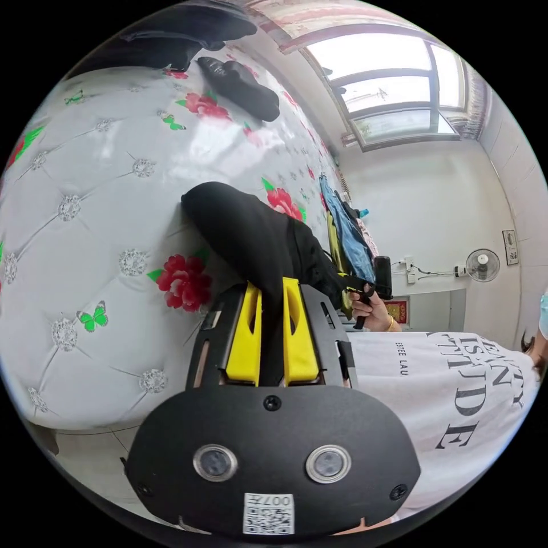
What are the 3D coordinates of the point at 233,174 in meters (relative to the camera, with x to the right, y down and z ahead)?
(-0.084, -0.204, 0.271)

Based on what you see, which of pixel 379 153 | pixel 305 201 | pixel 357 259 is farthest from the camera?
pixel 379 153

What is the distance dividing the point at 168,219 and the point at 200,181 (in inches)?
3.56

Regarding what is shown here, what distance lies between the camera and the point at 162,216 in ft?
0.544

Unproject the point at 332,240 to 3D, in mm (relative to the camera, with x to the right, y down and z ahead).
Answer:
(275, -184, 742)

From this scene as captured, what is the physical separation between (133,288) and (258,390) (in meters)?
0.172

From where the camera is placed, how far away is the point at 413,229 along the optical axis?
1.356 meters

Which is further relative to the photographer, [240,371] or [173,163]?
[173,163]

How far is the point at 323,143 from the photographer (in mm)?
1378

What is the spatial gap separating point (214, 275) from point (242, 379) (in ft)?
0.610

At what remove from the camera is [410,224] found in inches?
54.13

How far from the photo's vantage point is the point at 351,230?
90.5 centimetres

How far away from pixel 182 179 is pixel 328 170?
52.49 inches

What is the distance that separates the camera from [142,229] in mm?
144

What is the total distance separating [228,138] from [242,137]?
2.43 inches

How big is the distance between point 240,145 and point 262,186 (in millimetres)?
117

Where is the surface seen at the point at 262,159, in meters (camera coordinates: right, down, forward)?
(-0.035, -0.318, 0.362)

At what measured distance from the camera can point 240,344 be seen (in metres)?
0.073

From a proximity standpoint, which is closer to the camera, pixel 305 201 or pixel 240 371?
pixel 240 371

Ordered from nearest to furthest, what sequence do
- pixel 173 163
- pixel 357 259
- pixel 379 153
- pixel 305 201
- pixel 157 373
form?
pixel 157 373, pixel 173 163, pixel 305 201, pixel 357 259, pixel 379 153

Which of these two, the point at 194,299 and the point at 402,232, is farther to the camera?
the point at 402,232

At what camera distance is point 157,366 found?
0.442 ft

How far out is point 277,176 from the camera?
40.7 centimetres
